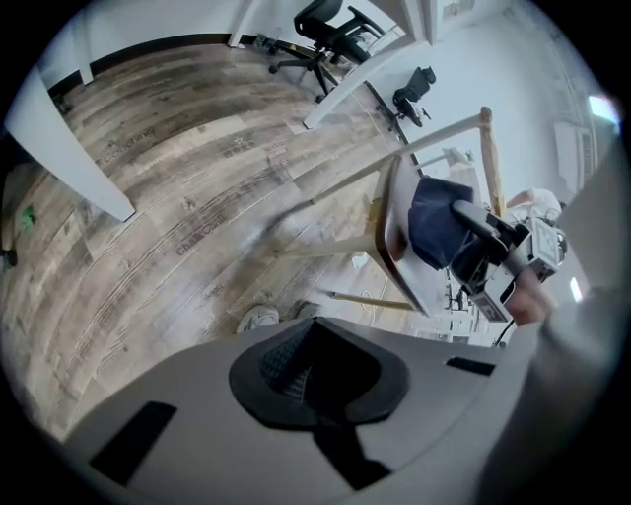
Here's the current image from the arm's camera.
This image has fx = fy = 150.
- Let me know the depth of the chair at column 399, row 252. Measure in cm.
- It's about 21.3 cm away.
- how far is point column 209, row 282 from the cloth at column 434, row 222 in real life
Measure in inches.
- Around 22.1 in, point to point.
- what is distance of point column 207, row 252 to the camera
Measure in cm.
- Roughly 39.7 cm from the viewpoint.
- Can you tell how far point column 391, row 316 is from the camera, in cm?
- It's roughly 103.0 cm from the lens.
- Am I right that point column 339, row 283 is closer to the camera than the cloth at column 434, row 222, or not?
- No.
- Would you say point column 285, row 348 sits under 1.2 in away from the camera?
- No.
